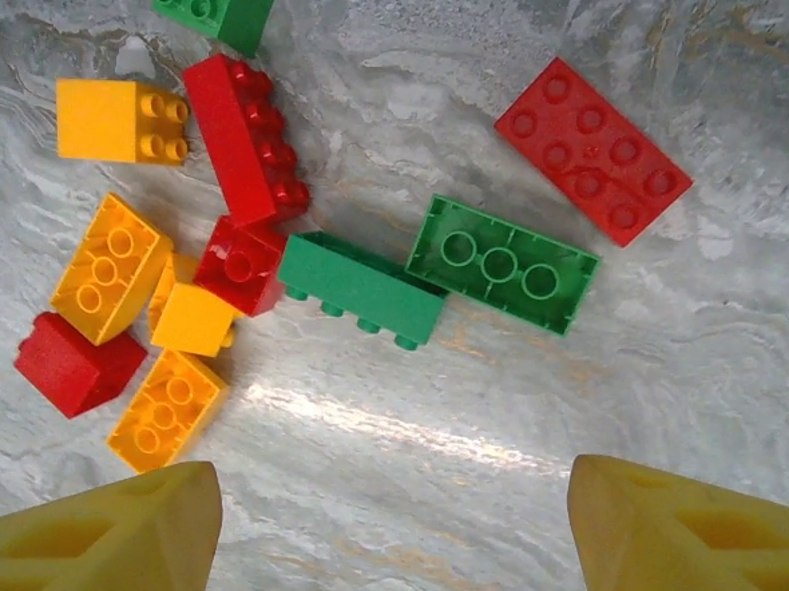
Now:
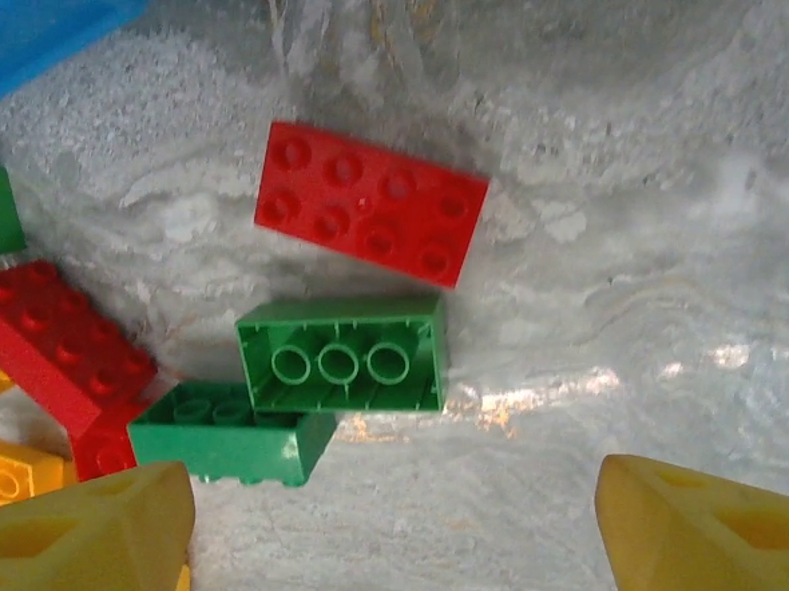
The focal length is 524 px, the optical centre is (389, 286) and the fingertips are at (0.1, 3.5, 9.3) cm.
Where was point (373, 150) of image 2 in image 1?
[620, 116]
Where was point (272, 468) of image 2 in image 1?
[399, 321]
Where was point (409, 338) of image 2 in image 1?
[567, 270]
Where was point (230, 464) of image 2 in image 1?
[362, 304]
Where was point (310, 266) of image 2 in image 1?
[496, 186]
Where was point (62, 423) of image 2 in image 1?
[229, 208]
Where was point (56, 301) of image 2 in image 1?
[268, 111]
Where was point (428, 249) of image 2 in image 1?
[620, 209]
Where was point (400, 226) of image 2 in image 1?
[609, 182]
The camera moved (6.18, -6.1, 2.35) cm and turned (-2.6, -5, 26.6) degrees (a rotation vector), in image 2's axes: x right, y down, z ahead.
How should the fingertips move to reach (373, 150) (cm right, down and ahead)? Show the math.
Same point in image 1: (620, 116)
Lens distortion: small
With the camera's turn undone = (620, 116) rotated by (2.6, 5, -26.6) degrees = (567, -18)
Disparity in x = 567 - 373 = 194 px
Pixels from centre = 567 - 389 = 178 px
Depth = (focal length * move right - pixels from centre * move ahead) / disparity = (524 * 6.18 - 178 * 2.35) / 194 = (3238.32 - 418.3) / 194 = 2820.02 / 194 = 14.5 cm
Right of the camera = (x - centre x) * depth / focal length = (373 - 389) * 14.5 / 524 = -0.4 cm
Down from the camera = (y - centre y) * depth / focal length = (150 - 286) * 14.5 / 524 = -3.8 cm
From the fingertips = (right, down, depth) - fingertips = (-0.4, -3.8, 14.5) - (0.1, 3.5, 9.3) = (-0.5, -7.3, 5.2) cm
If I closed now, would that point be between the fingertips? no
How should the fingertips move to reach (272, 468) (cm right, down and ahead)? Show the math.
Same point in image 1: (399, 321)
Lens distortion: small
With the camera's turn undone = (399, 321) rotated by (2.6, 5, -26.6) degrees = (453, 279)
Disparity in y = 279 - 468 = -189 px
Pixels from centre = 279 - 286 = -7 px
Depth = (focal length * move down - pixels from centre * move ahead) / disparity = (524 * (-6.1) - (-7) * 2.35) / (-189) = (-3196.4 - (-16.45)) / (-189) = -3179.95 / (-189) = 16.8 cm
Right of the camera = (x - centre x) * depth / focal length = (272 - 389) * 16.8 / 524 = -3.8 cm
Down from the camera = (y - centre y) * depth / focal length = (468 - 286) * 16.8 / 524 = 5.8 cm
From the fingertips = (right, down, depth) - fingertips = (-3.8, 5.8, 16.8) - (0.1, 3.5, 9.3) = (-3.9, 2.3, 7.5) cm
If I closed now, would that point be between the fingertips? no
